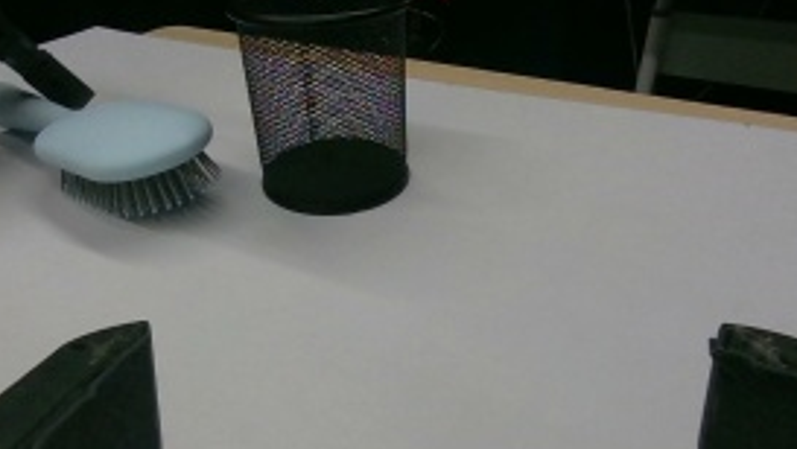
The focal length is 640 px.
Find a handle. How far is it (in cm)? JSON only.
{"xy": [18, 112], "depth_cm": 41.1}
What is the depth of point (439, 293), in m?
0.28
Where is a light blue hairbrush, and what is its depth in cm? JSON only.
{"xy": [121, 144], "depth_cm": 30.9}
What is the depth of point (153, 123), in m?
0.32
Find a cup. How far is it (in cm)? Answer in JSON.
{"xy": [319, 21], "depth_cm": 26.8}
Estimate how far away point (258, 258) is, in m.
0.30
